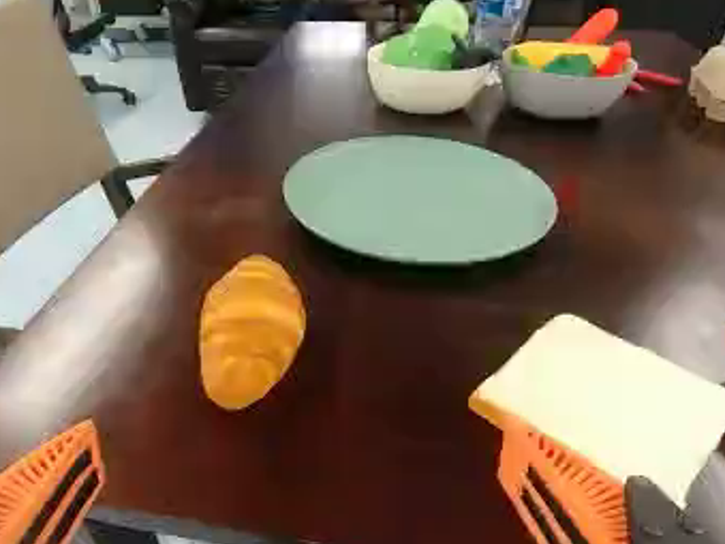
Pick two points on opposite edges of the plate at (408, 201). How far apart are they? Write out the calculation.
Actual size ≈ 25.1 cm
Opposite edges: (285, 201), (557, 201)
Apparent size = 557 − 285 = 272 px
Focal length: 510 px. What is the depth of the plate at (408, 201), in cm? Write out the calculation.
Distance from the camera = focal length × actual size / apparent size = 510 × 25.1 / 272 = 47.1 cm
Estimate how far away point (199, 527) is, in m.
0.256
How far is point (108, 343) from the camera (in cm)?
34.8
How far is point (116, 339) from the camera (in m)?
0.352
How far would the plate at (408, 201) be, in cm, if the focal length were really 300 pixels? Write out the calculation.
Distance from the camera = focal length × actual size / apparent size = 300 × 25.1 / 272 = 27.7 cm
